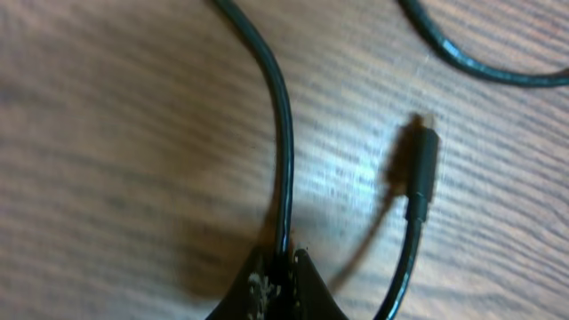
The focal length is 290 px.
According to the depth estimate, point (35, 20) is 91mm from the camera.
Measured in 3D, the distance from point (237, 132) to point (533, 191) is 109mm.
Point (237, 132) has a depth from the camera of 97mm.
